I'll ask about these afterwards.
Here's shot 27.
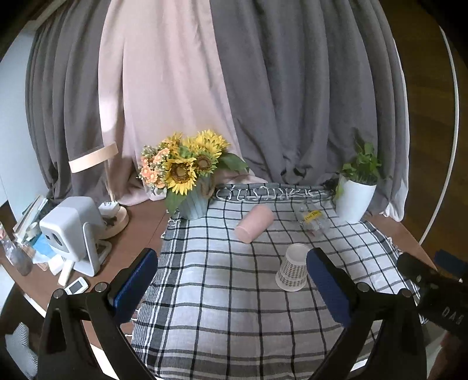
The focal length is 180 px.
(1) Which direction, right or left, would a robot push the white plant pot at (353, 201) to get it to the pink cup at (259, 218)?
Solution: left
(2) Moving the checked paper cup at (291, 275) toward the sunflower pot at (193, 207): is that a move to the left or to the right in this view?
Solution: left
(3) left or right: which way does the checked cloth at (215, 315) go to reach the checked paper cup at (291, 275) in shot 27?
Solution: right
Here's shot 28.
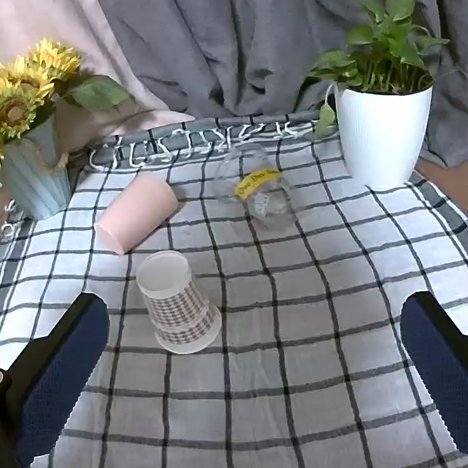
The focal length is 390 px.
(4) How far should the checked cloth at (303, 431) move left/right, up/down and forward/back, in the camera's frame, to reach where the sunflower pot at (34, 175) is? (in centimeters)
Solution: left: 39.2 cm, up: 23.5 cm, forward: 25.6 cm
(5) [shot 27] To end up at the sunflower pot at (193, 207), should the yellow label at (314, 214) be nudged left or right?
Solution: left
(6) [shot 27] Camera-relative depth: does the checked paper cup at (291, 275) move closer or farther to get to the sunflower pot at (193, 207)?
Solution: farther
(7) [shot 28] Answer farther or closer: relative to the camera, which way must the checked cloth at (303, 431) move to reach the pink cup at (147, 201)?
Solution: farther
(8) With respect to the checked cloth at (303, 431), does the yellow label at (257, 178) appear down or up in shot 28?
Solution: up
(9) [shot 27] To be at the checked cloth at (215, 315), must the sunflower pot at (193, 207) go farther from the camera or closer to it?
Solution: closer
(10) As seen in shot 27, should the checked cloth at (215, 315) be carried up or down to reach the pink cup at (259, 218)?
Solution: up
